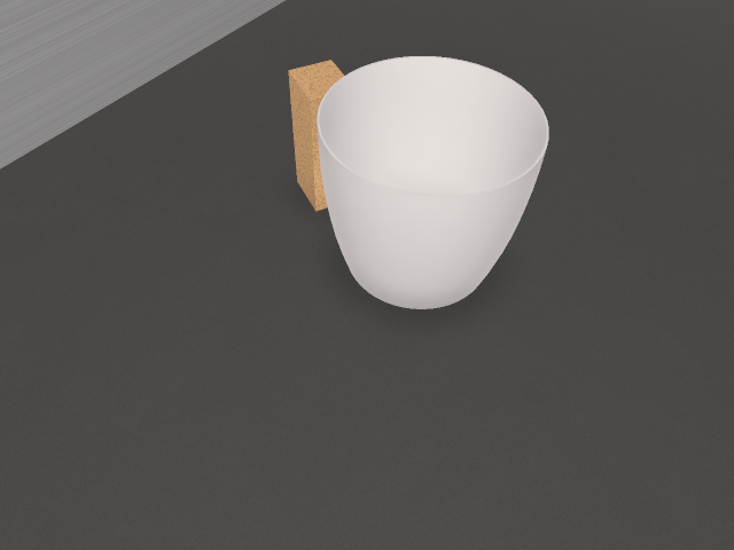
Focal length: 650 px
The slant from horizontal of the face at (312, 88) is 1°.
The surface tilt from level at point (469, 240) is 85°.
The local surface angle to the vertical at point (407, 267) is 8°.
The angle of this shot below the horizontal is 49°.
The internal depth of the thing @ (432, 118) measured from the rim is 172 mm.
